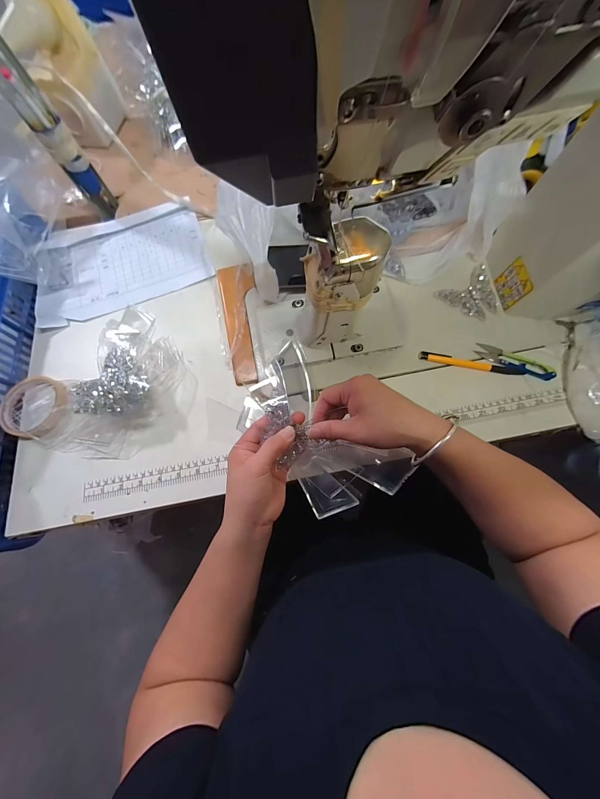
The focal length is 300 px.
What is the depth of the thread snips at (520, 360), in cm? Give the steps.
Opposite edges: (476, 345), (556, 374)
True size across the view ≈ 11.9 cm
Size in the image = √((556 − 476)² + (374 − 345)²) = 85 px
Distance from the camera = focal length × true size ÷ size in the image = 300 × 11.9 ÷ 85 = 42.0 cm
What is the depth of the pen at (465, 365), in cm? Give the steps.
Opposite edges: (418, 356), (525, 373)
True size across the view ≈ 15.2 cm
Size in the image = √((525 − 418)² + (373 − 356)²) = 108 px
Distance from the camera = focal length × true size ÷ size in the image = 300 × 15.2 ÷ 108 = 42.2 cm
